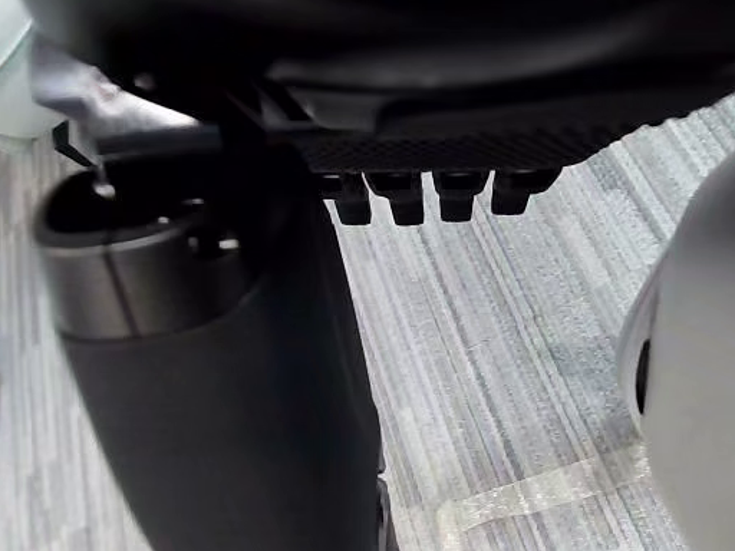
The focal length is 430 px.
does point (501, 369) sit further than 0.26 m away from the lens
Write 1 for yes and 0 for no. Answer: 1
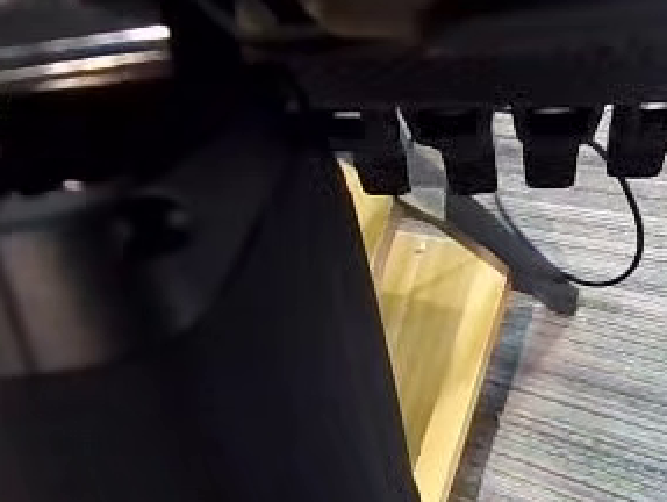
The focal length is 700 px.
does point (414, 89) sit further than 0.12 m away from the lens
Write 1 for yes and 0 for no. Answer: 0
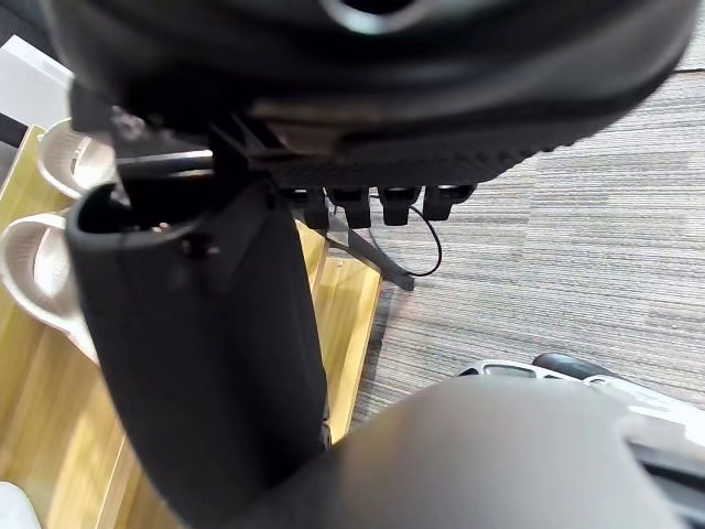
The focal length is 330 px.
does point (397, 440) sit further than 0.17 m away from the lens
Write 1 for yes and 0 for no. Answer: 0
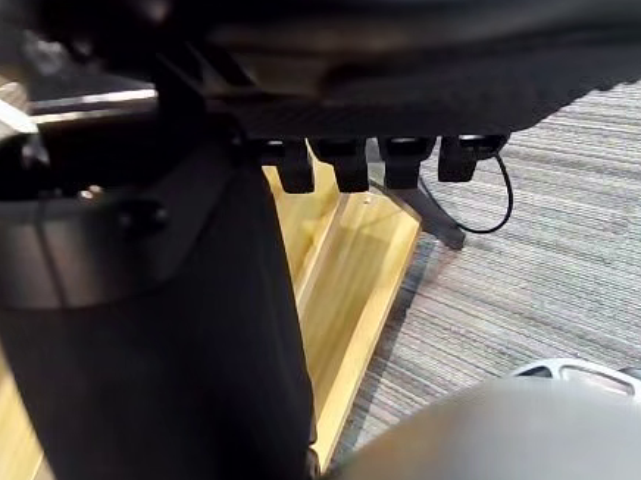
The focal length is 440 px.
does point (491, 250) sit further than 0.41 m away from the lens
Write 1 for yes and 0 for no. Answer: 1
